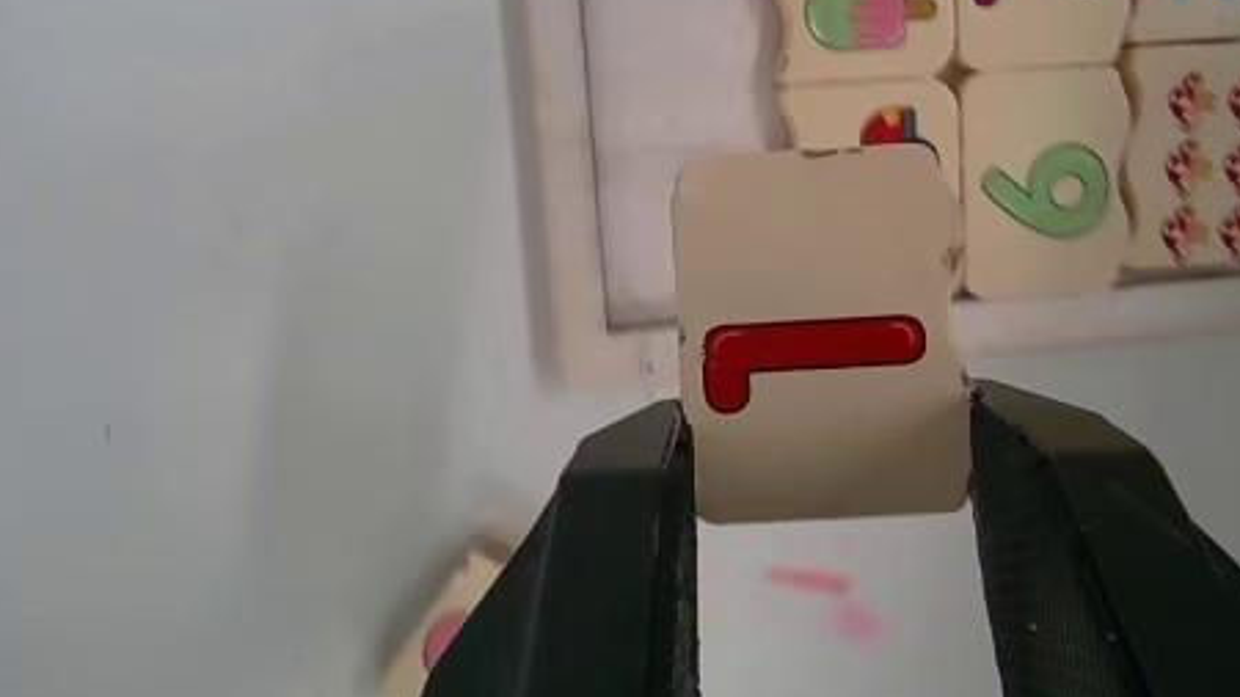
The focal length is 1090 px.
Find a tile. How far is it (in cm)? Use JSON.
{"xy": [1042, 133], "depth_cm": 17.1}
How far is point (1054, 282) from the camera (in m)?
0.18
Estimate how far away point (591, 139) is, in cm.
16.3
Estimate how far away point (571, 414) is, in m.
0.17
